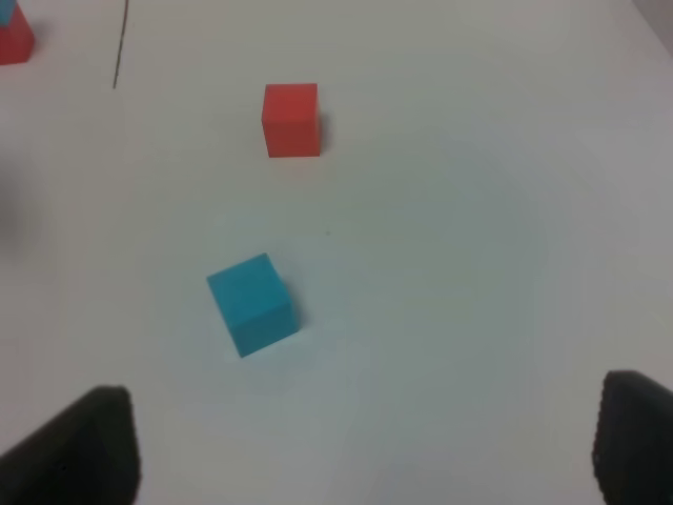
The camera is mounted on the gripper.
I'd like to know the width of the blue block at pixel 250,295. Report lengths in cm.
4.0 cm.

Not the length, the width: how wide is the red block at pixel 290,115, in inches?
1.6 in.

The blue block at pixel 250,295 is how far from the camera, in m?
0.380 m.

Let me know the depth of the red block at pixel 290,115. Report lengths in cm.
47.5 cm.

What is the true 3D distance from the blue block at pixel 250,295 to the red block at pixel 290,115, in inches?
6.3 in.

